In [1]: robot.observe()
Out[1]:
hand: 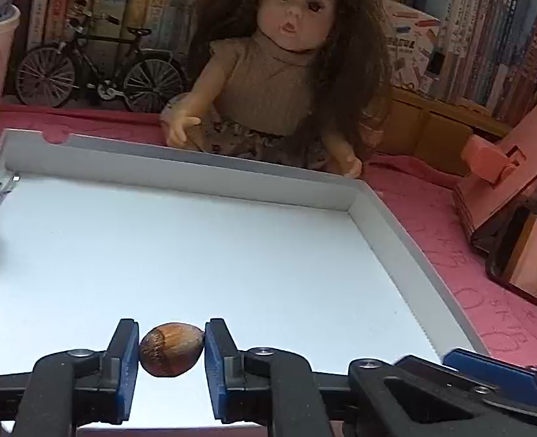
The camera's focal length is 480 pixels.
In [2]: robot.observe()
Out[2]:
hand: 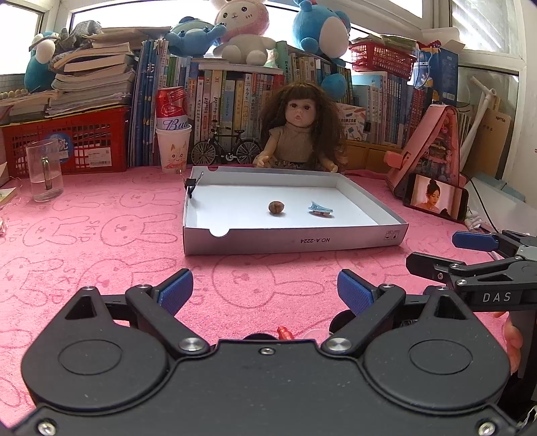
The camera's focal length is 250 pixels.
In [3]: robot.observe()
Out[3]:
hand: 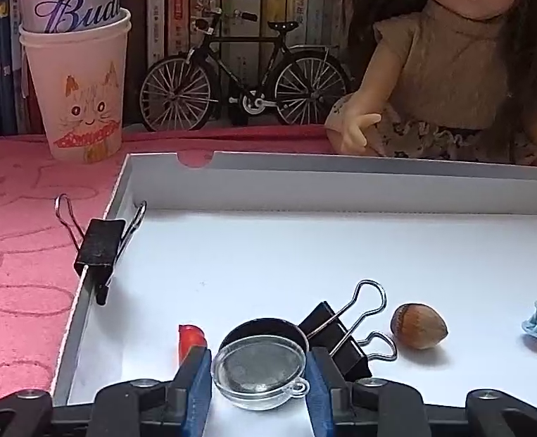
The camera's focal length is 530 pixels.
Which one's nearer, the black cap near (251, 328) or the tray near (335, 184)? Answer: black cap
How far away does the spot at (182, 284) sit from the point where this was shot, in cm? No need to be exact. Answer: 23
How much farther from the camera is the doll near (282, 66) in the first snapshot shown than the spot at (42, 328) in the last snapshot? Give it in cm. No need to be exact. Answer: 20
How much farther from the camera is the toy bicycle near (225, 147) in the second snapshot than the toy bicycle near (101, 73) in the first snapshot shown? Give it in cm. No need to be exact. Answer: 15
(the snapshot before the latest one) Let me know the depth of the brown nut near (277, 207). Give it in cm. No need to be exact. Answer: 37
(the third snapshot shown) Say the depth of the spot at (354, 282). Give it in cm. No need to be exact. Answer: 25
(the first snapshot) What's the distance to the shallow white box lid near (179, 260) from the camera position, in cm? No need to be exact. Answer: 30
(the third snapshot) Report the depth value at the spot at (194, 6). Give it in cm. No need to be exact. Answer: 40
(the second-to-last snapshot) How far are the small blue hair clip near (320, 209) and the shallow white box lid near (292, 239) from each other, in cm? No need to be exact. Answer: 13
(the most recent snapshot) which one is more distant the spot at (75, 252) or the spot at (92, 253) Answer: spot at (75, 252)
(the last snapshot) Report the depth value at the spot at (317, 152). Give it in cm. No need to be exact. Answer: 38
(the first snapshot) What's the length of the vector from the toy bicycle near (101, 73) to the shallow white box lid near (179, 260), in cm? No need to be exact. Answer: 24
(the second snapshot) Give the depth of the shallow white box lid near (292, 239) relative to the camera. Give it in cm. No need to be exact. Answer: 28
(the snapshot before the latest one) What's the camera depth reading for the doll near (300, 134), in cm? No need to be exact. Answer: 52
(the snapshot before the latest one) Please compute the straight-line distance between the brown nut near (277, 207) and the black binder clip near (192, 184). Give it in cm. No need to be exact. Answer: 13
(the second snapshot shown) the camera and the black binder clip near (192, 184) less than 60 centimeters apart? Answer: Yes
